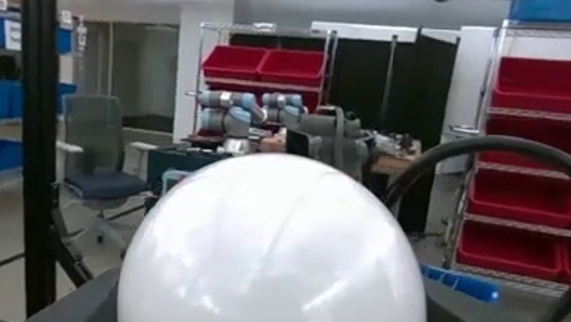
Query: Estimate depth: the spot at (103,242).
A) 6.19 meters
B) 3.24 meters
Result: B) 3.24 meters
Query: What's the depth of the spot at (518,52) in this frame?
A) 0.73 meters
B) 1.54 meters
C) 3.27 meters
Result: C) 3.27 meters
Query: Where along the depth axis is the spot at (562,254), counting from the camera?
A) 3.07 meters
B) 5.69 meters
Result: A) 3.07 meters
